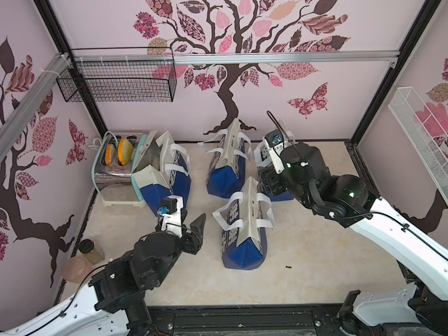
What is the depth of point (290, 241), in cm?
92.3
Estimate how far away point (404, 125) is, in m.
0.894
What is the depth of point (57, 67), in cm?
83.4
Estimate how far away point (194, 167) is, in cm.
114.3
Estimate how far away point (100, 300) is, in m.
0.467
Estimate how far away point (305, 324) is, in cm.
76.4
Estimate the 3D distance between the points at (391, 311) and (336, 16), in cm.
86.2
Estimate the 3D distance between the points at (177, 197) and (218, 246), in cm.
37.9
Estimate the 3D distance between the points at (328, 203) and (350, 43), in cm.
75.8
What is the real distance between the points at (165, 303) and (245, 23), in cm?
94.1
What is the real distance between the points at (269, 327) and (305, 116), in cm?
85.6
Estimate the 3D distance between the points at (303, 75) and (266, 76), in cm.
14.7
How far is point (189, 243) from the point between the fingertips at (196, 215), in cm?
10.7
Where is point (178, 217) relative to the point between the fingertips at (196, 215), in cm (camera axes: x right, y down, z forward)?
-3.1, -1.4, -10.5
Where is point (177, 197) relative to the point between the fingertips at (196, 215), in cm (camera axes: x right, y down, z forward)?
-3.4, -5.9, -9.4
